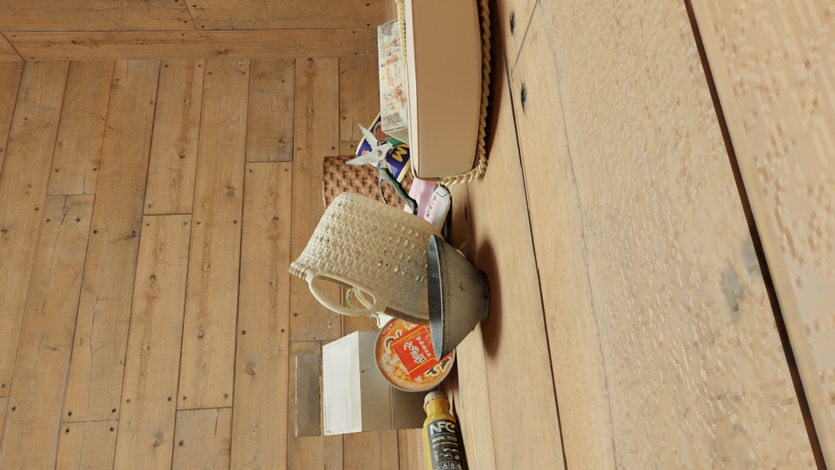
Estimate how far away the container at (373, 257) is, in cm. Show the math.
Endpoints: (289, 267), (427, 285)
Real span: about 18.9 cm
Apparent span = sqrt((427 - 289)^2 + (285 - 267)^2) = 139 px
Focal length: about 600 px
Distance from the camera = focal length * real span / apparent span = 600 * 18.9 / 139 = 81.6 cm
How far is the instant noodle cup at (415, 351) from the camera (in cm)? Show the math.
Endpoints: (374, 354), (455, 354)
Real span: about 12.9 cm
Apparent span = 455 - 374 = 81 px
Distance from the camera = focal length * real span / apparent span = 600 * 12.9 / 81 = 95.6 cm
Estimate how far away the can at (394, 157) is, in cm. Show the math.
Endpoints: (361, 139), (409, 169)
Real span: about 10.0 cm
Apparent span = sqrt((409 - 361)^2 + (169 - 139)^2) = 57 px
Distance from the camera = focal length * real span / apparent span = 600 * 10.0 / 57 = 105.3 cm
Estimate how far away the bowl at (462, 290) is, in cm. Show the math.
Endpoints: (436, 235), (441, 359)
Real span: about 13.5 cm
Apparent span = sqrt((441 - 436)^2 + (359 - 235)^2) = 124 px
Distance from the camera = focal length * real span / apparent span = 600 * 13.5 / 124 = 65.3 cm
